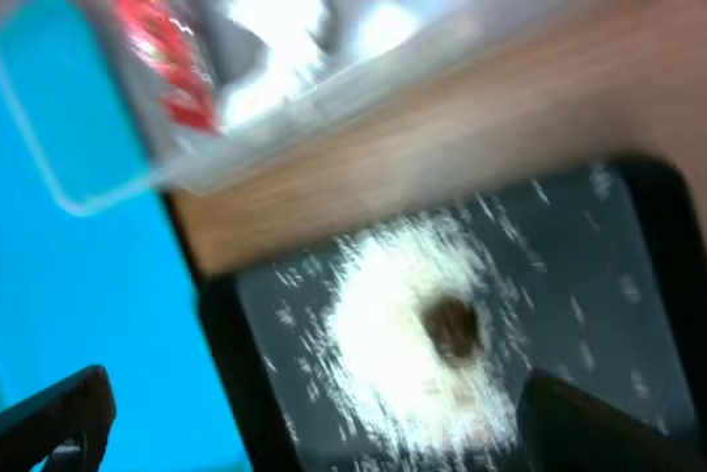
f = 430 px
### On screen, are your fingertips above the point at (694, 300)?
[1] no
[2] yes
[1] no

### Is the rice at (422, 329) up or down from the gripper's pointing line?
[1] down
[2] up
[1] down

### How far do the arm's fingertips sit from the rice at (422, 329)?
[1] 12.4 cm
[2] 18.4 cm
[2] 18.4 cm

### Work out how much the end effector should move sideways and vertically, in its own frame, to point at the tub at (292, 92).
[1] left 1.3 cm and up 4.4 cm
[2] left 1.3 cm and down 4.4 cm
[1] left 1.3 cm and up 4.4 cm

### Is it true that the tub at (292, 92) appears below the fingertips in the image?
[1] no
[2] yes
[1] no

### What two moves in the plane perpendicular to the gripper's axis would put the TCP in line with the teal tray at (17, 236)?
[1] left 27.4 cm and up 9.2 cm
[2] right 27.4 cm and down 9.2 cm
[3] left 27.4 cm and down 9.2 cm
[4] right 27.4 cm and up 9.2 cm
[3] left 27.4 cm and down 9.2 cm

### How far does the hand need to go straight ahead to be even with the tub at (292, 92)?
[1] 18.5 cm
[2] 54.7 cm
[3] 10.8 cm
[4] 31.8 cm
[1] 18.5 cm

